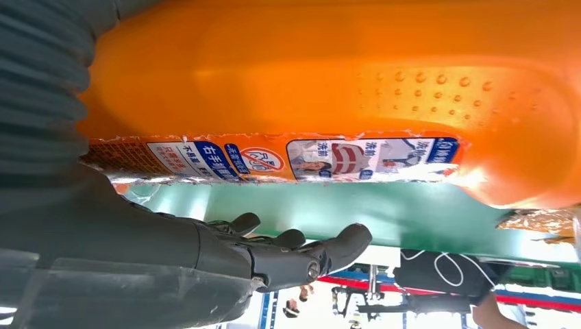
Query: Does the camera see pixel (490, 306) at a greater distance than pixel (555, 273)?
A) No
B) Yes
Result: A
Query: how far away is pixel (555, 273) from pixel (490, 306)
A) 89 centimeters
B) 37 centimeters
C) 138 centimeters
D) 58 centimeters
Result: C
